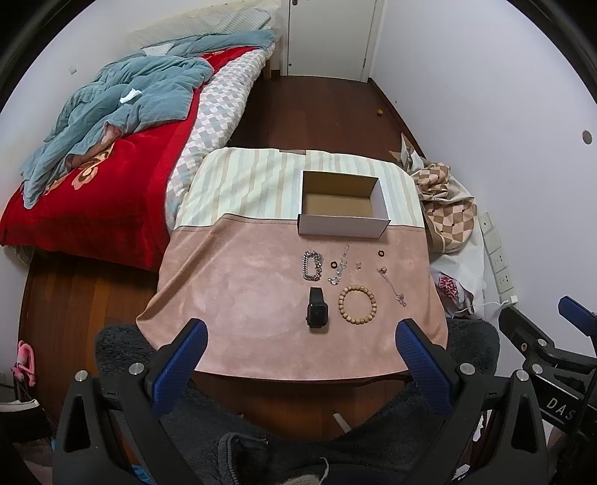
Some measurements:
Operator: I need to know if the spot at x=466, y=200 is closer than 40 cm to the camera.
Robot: no
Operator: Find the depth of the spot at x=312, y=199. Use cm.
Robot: 52.4 cm
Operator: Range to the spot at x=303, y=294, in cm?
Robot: 42.4 cm
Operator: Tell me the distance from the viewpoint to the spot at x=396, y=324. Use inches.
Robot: 15.9 in
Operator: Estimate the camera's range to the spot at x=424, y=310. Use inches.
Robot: 16.5 in
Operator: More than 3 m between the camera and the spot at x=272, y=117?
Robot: no
